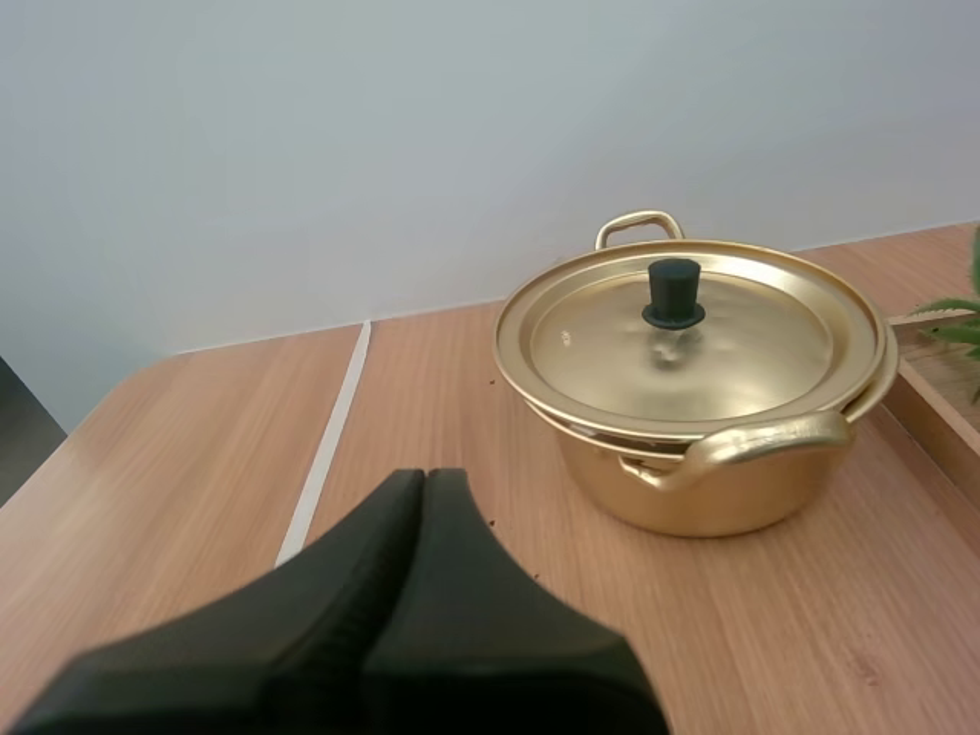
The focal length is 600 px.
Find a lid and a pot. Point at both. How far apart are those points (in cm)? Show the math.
Lid: at (628, 345), depth ≈ 26.5 cm
Pot: at (702, 409), depth ≈ 22.7 cm
Difference in the image plane ≈ 3.3 cm
Depth difference = 26.5 - 22.7 = 3.8 cm
Distance = √(difference in the image plane² + depth difference²) = √(3.3² + 3.8²) = 5.0 cm
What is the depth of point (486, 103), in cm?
40.9
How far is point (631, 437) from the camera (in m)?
0.215
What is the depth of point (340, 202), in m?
0.447
